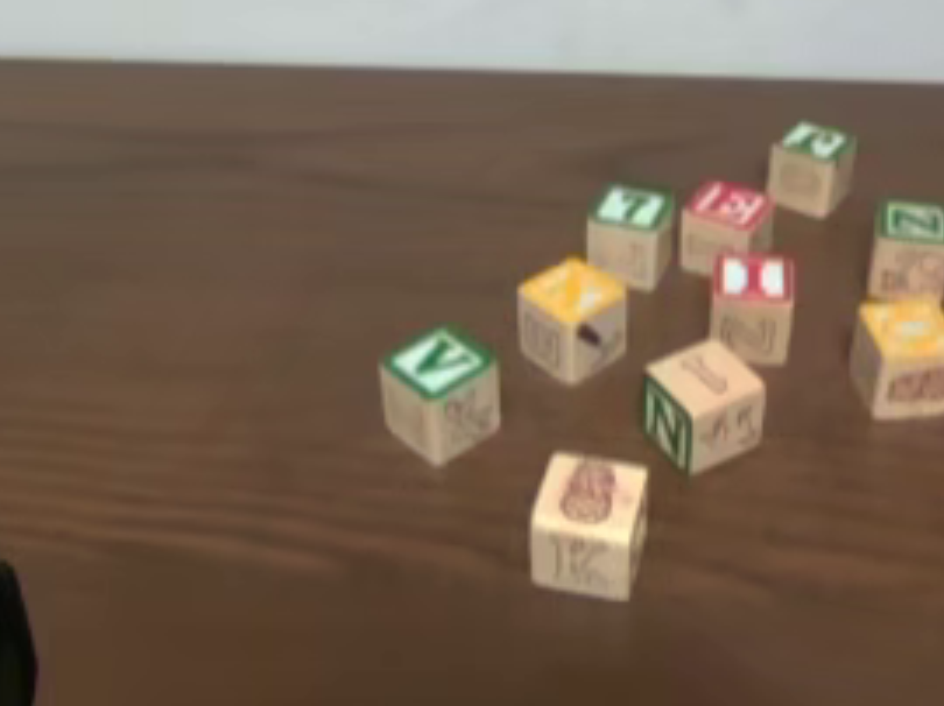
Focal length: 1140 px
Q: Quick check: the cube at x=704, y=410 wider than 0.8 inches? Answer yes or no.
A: yes
